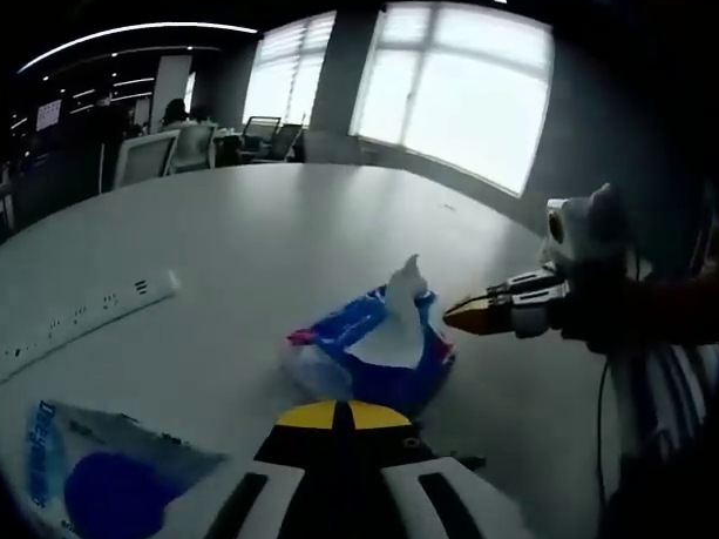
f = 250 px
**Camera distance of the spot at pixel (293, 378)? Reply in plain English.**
I'd estimate 17.1 cm.

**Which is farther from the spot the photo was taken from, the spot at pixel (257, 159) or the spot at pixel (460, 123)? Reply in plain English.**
The spot at pixel (257, 159) is deeper.

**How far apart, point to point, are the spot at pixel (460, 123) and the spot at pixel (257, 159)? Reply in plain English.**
Just about 197.4 cm.

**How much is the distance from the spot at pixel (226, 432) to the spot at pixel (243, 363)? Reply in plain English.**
I'd say 6.0 cm.

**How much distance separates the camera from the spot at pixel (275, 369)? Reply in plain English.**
17.4 cm, roughly.

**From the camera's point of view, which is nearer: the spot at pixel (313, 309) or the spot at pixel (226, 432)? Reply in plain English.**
The nearer one is the spot at pixel (226, 432).

